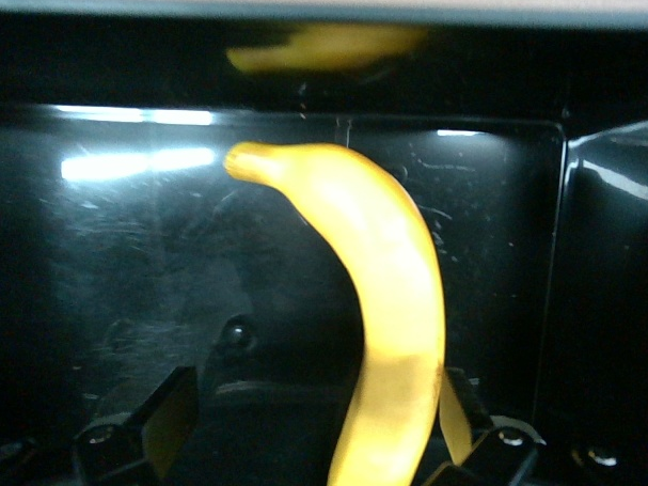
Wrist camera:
(1) I need to know whether the banana at x=361, y=210 is less than 10 centimeters from the hand's fingertips.
(A) Yes
(B) No
Solution: A
